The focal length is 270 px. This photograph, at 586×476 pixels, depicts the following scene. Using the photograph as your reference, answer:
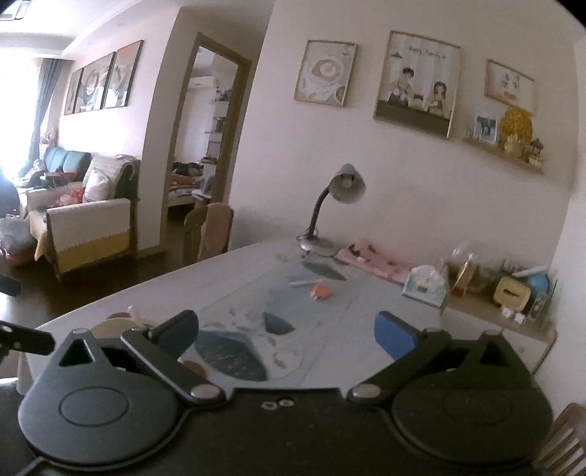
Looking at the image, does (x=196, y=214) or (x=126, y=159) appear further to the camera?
(x=126, y=159)

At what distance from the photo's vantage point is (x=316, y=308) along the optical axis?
2.296ft

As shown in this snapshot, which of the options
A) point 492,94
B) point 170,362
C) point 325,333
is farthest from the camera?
point 492,94

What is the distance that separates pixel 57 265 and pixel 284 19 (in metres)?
2.182

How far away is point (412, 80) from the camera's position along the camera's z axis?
1013 millimetres

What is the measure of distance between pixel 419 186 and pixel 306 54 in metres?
0.914

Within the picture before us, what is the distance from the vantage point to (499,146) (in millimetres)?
864

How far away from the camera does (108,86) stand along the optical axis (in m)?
1.854

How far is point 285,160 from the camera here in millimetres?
1365

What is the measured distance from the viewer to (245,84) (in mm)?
2746

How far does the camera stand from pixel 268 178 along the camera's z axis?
4.675ft

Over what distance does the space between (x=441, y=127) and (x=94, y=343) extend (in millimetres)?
1348

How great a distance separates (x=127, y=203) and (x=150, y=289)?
1.656 meters

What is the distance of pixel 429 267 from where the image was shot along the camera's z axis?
0.900 metres

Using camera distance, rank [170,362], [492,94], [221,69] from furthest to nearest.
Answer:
[221,69] → [492,94] → [170,362]

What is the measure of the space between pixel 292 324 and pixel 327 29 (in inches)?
57.81

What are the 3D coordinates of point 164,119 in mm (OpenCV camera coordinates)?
(-1076, -1126, 1984)

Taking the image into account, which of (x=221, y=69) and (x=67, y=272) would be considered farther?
(x=221, y=69)

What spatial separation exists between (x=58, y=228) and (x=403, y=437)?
203.8 cm

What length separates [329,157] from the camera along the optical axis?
1274 millimetres

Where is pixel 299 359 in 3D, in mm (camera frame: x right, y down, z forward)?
(20, 208, 490)

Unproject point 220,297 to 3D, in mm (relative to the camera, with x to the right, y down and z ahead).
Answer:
(-165, 113, 634)

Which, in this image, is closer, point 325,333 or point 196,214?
point 325,333
